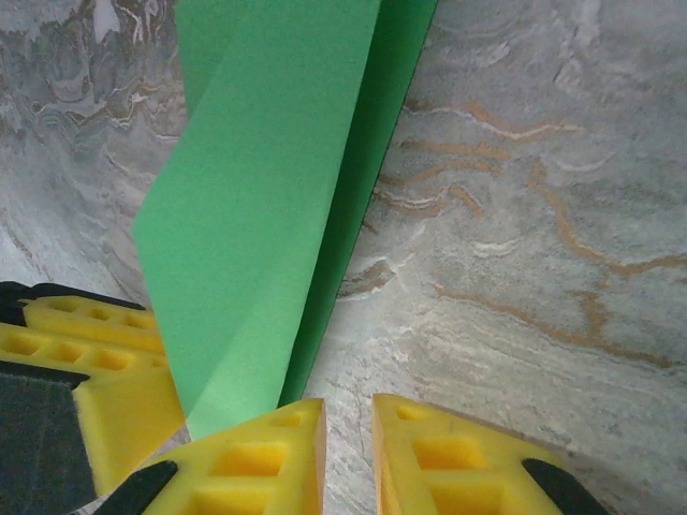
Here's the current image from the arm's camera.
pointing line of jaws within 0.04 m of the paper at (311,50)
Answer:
No
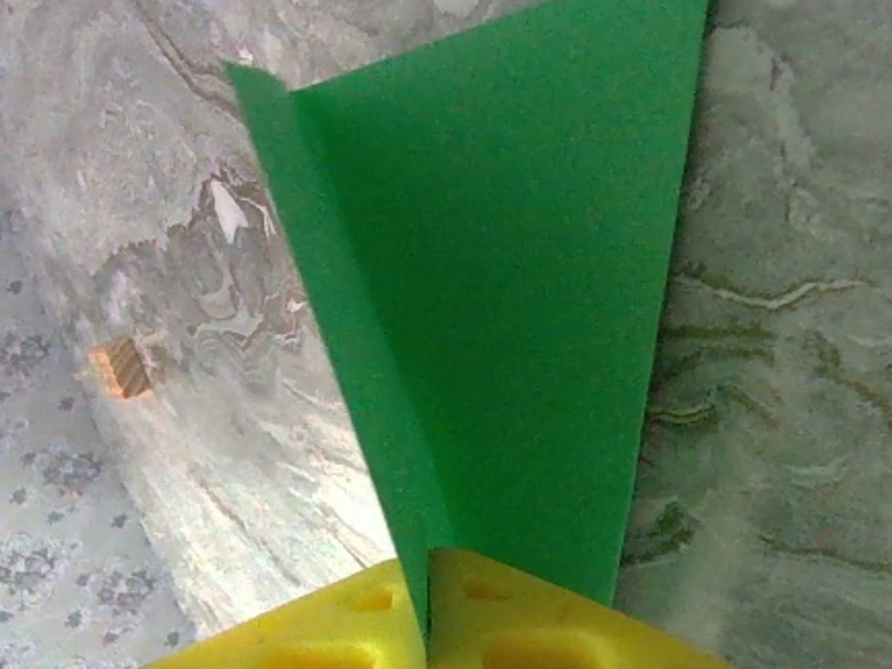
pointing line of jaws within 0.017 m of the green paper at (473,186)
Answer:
No
